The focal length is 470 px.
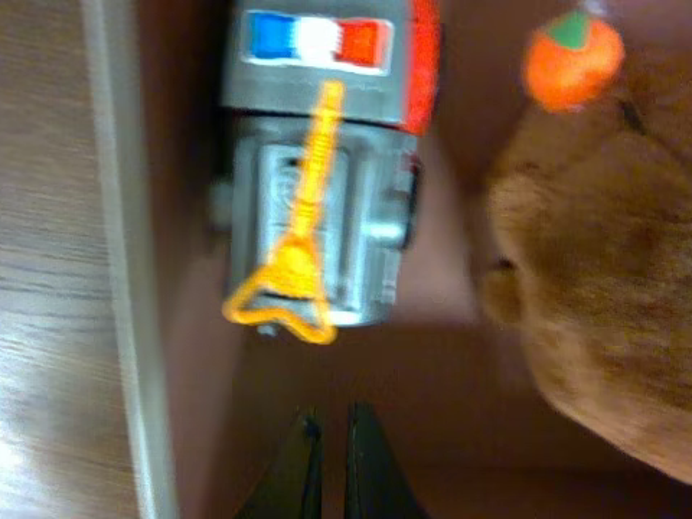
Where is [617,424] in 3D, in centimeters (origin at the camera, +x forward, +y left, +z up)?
(13.1, -7.4, -4.5)

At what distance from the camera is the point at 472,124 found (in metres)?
0.170

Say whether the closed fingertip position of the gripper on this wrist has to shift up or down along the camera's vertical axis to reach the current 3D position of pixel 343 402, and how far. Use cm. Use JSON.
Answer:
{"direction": "down", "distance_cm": 2.6}

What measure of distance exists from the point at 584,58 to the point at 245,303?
0.377 ft

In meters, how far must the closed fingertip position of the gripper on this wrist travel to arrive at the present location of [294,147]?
0.065

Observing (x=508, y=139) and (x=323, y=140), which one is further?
(x=508, y=139)

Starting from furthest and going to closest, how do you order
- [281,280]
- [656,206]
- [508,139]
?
[508,139] → [656,206] → [281,280]

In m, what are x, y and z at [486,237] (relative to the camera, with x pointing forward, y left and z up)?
(0.178, -0.052, 0.008)

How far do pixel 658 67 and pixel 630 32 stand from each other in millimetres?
32

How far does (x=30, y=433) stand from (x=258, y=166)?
188 mm

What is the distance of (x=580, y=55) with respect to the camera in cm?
13.4

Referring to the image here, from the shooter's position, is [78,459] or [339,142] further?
[78,459]

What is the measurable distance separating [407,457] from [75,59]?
210 mm

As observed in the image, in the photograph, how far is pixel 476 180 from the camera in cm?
17.4

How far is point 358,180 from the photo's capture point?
0.384ft

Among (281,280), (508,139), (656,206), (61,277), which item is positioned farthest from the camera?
(61,277)

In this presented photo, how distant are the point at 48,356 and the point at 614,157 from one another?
232 millimetres

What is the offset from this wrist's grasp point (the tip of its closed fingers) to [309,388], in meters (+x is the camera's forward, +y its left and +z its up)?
(0.102, 0.010, -0.020)

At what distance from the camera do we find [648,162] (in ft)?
0.448

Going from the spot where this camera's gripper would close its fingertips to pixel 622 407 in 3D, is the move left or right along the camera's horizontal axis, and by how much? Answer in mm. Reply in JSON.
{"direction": "right", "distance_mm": 80}

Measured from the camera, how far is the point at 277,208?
114mm

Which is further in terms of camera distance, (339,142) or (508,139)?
(508,139)

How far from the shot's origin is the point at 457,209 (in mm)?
176

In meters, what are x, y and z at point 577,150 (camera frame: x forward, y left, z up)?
(0.147, -0.071, 0.033)

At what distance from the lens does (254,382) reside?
0.641 ft

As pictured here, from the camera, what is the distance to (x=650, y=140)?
0.137 meters

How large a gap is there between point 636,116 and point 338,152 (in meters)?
0.091
